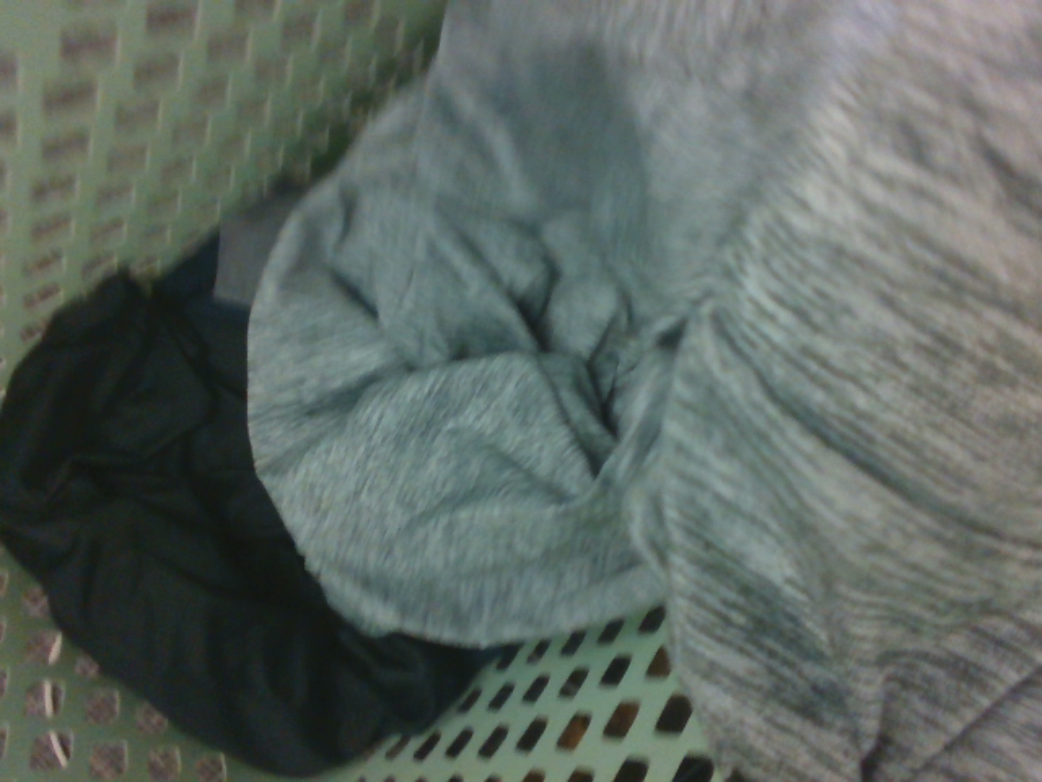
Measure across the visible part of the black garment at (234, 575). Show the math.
Physical size ≈ 34.1 cm
Endpoints: (54, 320), (360, 752)
Size in the image = √((360 − 54)² + (752 − 320)²) = 529 px
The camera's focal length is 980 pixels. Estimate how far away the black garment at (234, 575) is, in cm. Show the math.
Distance = focal length × physical size ÷ size in the image = 980 × 34.1 ÷ 529 = 63.2 cm
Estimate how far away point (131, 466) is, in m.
0.648
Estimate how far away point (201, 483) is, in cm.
65.7
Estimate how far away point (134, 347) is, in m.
0.643
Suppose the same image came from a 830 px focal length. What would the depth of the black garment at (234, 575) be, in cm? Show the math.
Distance = focal length × physical size ÷ size in the image = 830 × 34.1 ÷ 529 = 53.5 cm
